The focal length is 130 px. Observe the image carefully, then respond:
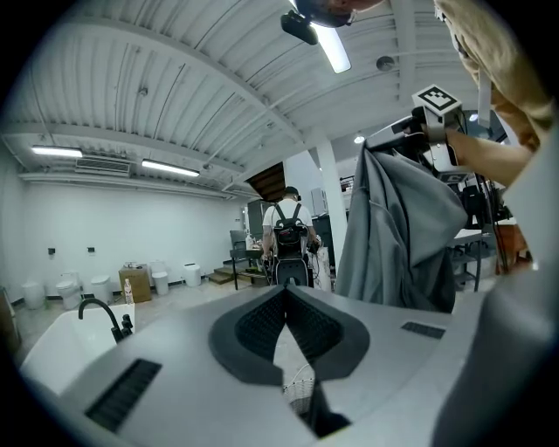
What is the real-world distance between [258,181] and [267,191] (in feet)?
1.356

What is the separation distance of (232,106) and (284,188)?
2.328m

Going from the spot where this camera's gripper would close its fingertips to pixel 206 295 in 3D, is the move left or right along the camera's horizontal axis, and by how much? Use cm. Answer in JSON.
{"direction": "left", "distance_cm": 154.3}

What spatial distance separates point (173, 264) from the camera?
108.36 inches

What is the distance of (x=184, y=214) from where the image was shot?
3192mm

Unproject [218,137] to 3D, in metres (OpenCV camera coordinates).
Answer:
(-1.156, -1.528, 1.982)

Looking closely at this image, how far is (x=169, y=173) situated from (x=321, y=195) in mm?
4034

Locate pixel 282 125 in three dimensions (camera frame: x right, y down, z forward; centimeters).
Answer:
(-1.4, -149.0, 174.6)

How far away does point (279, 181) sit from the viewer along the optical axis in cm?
345.8

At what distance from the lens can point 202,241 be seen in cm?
351.4

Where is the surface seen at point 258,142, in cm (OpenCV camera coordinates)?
(-49.7, -157.1, 233.1)

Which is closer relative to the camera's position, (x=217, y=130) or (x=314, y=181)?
(x=217, y=130)

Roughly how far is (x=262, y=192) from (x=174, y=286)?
3.543 m

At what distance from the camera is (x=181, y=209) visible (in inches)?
122.86

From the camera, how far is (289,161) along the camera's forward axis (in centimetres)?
283.8

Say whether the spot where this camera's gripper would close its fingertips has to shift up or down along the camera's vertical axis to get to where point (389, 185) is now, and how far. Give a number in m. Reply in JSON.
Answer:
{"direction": "up", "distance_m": 0.113}

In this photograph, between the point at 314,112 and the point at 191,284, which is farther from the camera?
the point at 191,284

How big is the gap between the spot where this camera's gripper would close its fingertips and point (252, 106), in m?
2.262

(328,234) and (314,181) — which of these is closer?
(328,234)

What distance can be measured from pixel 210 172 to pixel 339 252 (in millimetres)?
3471

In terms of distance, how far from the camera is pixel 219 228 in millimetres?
4058

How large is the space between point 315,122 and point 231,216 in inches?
150.39

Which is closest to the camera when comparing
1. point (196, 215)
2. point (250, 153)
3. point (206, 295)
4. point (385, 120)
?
point (385, 120)

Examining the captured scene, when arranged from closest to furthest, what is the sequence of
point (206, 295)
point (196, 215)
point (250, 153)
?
point (206, 295) → point (250, 153) → point (196, 215)

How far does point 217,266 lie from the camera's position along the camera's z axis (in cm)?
377.4

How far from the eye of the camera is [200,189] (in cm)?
333.4

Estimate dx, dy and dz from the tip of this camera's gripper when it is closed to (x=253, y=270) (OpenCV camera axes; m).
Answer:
(-0.628, 0.942, 2.517)
